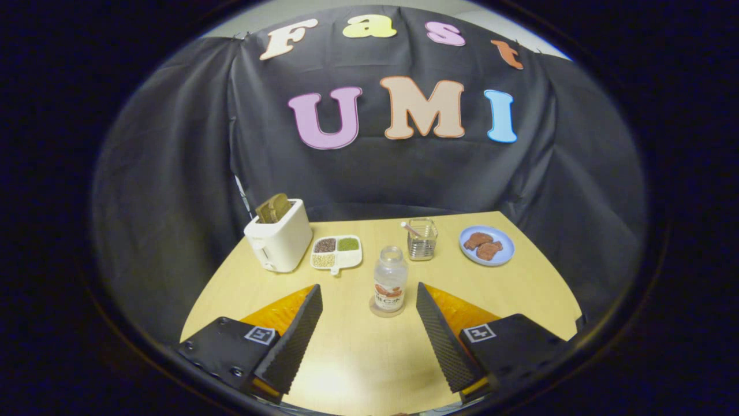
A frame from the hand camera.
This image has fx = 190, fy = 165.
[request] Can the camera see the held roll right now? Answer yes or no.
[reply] no
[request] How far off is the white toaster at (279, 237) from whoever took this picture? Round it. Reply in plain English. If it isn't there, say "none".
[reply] I'd estimate 0.42 m.
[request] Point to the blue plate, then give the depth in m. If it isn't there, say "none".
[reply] (486, 244), 0.53 m
